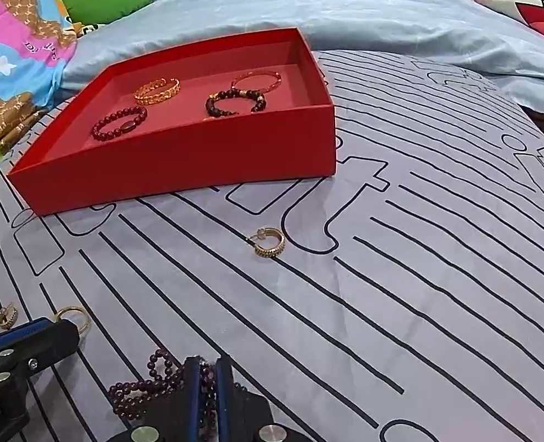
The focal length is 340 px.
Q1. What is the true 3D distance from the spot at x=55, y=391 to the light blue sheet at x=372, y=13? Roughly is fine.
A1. 65cm

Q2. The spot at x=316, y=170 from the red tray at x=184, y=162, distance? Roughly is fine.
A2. 8cm

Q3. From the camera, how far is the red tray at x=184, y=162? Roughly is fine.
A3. 21cm

